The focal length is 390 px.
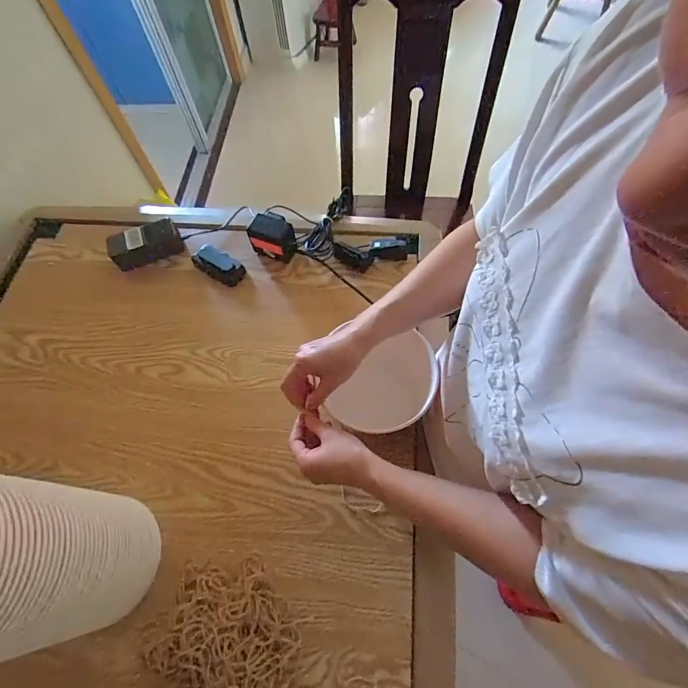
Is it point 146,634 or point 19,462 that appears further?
point 19,462

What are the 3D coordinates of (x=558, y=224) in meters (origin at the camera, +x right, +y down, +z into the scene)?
(0.155, -0.086, 0.280)

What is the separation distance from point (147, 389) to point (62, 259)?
1.174ft

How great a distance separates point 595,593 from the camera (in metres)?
0.28

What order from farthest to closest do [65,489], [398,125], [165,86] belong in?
[165,86] > [398,125] > [65,489]

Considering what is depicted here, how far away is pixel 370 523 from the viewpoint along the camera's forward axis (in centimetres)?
55.6

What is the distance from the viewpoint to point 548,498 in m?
0.28

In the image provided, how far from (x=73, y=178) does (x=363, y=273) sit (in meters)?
1.14

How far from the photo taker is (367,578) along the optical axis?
53.0 centimetres

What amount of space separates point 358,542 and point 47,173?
1420mm

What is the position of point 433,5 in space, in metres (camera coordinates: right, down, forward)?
(0.204, -0.773, 0.887)

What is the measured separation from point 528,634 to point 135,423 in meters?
0.61

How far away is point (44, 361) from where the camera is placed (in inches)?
27.28

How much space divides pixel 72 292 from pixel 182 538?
1.697 feet

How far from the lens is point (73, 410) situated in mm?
652

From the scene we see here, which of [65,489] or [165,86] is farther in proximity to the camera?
[165,86]

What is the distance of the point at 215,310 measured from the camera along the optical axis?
724 millimetres

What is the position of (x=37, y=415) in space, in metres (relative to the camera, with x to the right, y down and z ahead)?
(-0.512, 0.119, 0.648)

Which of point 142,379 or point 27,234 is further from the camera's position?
point 27,234

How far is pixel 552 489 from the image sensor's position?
0.28 m

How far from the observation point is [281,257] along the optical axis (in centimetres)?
75.0

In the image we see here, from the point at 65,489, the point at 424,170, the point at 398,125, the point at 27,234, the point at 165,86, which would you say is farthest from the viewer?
the point at 165,86

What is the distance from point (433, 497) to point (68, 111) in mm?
1473
